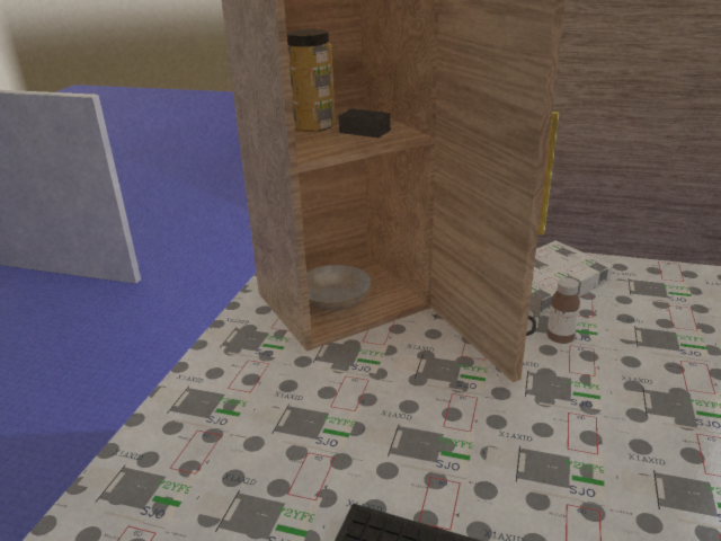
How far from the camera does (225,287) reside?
285.1 centimetres

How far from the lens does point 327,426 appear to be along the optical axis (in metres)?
0.85

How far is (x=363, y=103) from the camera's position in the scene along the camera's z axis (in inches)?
43.21

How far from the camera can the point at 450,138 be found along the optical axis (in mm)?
910

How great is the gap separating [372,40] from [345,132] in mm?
171

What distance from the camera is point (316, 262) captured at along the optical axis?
1188mm

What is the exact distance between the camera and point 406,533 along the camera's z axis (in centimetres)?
68.2

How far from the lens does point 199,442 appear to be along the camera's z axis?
0.83 m

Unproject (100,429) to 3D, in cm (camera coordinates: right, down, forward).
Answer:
(-84.6, 51.9, 208.2)

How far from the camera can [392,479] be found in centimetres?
76.9

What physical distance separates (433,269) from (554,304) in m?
0.20

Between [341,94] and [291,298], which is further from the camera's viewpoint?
[341,94]

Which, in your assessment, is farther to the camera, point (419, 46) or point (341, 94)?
point (341, 94)

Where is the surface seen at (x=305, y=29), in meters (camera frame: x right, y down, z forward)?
(-0.082, -0.360, 0.957)

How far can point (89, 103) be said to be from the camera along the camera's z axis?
2506mm

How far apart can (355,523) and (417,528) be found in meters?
0.07

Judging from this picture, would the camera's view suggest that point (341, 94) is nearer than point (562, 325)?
No

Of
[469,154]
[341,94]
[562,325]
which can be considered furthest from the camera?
[341,94]

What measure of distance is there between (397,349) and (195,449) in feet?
1.10

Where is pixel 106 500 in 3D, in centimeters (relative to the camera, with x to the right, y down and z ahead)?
(-30.0, 27.2, 75.4)

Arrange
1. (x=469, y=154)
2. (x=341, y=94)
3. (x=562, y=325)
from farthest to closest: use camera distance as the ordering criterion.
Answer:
(x=341, y=94) → (x=562, y=325) → (x=469, y=154)

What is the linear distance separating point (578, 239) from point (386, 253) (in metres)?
0.61

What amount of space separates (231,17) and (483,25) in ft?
1.17
